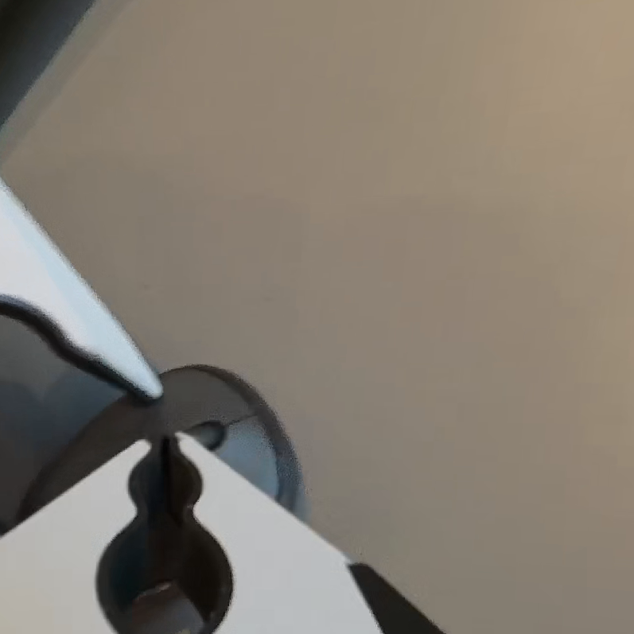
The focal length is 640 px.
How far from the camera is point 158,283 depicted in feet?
0.693

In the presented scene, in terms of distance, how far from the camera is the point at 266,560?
0.090m

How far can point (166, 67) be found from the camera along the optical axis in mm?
237

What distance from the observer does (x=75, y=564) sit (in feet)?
0.268

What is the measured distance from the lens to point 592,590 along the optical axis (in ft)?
0.429

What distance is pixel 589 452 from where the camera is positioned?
14.1cm
